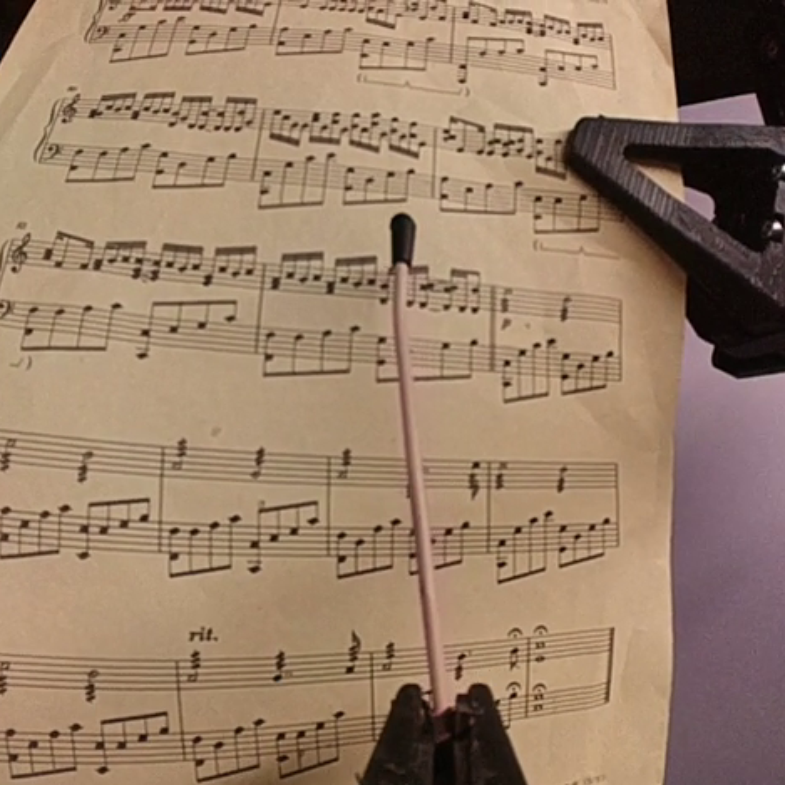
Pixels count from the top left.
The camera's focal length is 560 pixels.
### how far sideways is the yellow page at pixel x=225, y=504 from the tool tip
Report lengths in cm. Reply in plain English.
The off-center distance of the yellow page at pixel x=225, y=504 from the gripper centerline is 5 cm left.

### Self-check: in my camera frame, up or down to aim at the yellow page at pixel x=225, y=504? Reply in plain English.
In my own camera frame, to point at the yellow page at pixel x=225, y=504 I have to go up.

### If the end effector travels 8 cm straight along where it's pointed, does it stop short of the yellow page at pixel x=225, y=504? Answer yes or no.
No.

